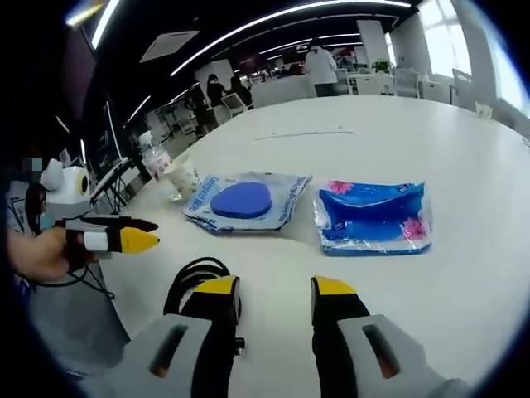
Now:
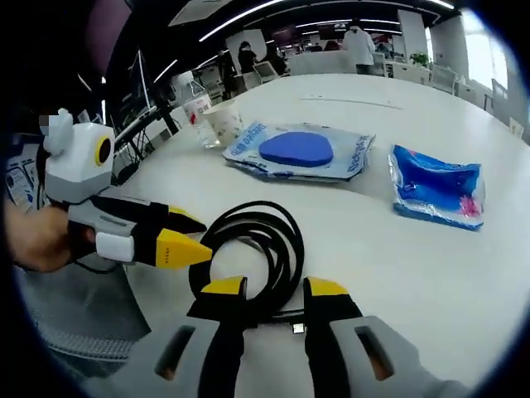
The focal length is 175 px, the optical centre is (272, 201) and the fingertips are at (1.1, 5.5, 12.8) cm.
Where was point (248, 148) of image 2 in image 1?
[202, 203]
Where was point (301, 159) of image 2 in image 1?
[242, 212]
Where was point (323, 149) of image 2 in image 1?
[262, 199]
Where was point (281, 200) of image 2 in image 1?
[225, 254]
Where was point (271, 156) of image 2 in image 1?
[219, 211]
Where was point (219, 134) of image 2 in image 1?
[178, 191]
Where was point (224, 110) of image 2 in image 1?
[180, 168]
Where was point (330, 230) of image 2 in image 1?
[262, 277]
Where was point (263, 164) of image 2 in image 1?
[213, 219]
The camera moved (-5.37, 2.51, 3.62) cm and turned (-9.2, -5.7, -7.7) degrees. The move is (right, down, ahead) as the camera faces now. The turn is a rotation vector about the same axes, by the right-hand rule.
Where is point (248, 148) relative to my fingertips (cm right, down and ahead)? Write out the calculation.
Same point in image 1: (202, 203)
Lens distortion: too large to triangulate
Depth ≈ 27.2 cm
Right of the camera ≈ -4.0 cm
Down from the camera ≈ -8.5 cm
Offset = (right, down, depth) − fingertips = (-4.0, -8.5, 27.2) − (1.1, 5.5, 12.8) = (-5.1, -14.0, 14.4) cm
Between the fingers? no
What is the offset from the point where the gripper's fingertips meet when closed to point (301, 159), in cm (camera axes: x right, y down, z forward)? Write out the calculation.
Same point in image 1: (242, 212)
Lens distortion: small
Corrected for the turn = (242, 212) rotated by (9.2, 5.7, 7.7) degrees = (260, 181)
Shift in x = 260 − 301 = -41 px
Pixels from centre = 260 − 272 = -12 px
Depth = (focal length × move right − pixels from centre × move ahead) ÷ shift = (175 × (-5.37) − (-12) × 3.62) ÷ (-41) = (-939.75 − (-43.44)) ÷ (-41) = -896.31 ÷ (-41) = 21.9 cm
Right of the camera ≈ 3.7 cm
Down from the camera ≈ -5.4 cm
Offset = (right, down, depth) − fingertips = (3.7, -5.4, 21.9) − (1.1, 5.5, 12.8) = (2.6, -10.9, 9.1) cm
Between the fingers? no
